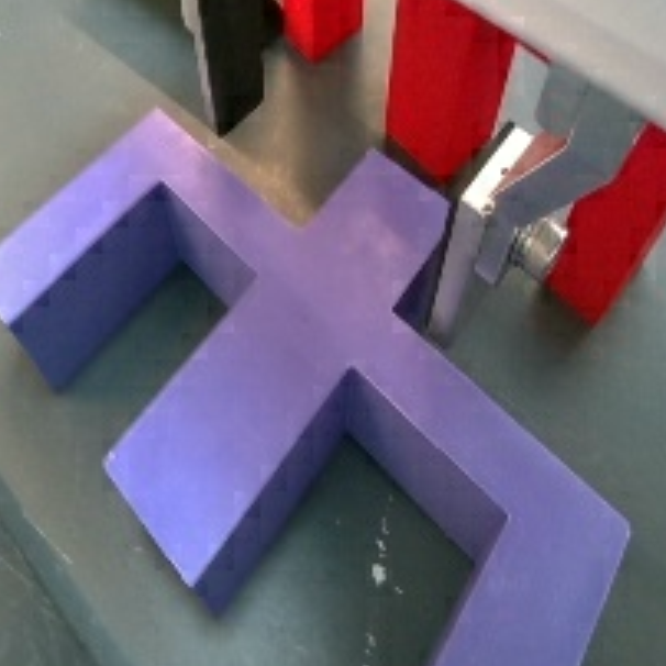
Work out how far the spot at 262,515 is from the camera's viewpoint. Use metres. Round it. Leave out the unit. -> 0.12
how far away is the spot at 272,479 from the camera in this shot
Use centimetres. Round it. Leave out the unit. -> 12
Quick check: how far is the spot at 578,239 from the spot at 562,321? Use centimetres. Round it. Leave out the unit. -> 2
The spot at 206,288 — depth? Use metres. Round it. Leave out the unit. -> 0.17
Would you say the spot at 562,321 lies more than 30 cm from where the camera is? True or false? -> False.
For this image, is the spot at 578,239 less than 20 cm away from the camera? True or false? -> True.
